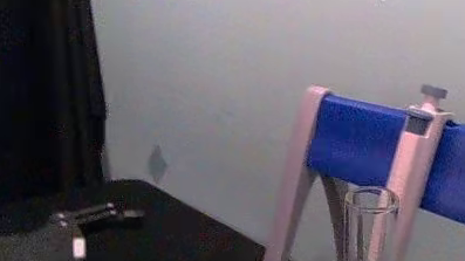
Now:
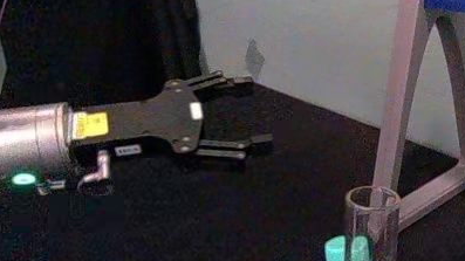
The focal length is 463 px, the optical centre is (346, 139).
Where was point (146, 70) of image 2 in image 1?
[39, 162]
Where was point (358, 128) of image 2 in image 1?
[250, 246]
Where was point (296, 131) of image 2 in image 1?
[188, 247]
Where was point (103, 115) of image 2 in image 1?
out of view
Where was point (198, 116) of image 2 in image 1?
[80, 253]
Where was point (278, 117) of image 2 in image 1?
[172, 229]
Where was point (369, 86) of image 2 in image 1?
[264, 207]
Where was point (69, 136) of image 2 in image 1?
out of view
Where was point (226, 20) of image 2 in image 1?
[132, 122]
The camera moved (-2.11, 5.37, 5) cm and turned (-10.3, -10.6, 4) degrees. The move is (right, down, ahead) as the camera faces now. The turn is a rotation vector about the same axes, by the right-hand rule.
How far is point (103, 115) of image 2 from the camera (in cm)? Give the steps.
In image 1: out of view, so can't triangulate
Depth by eye ≈ 36.1 cm
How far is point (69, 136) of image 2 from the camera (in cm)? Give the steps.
In image 1: out of view, so can't triangulate
Depth by eye ≈ 34.0 cm
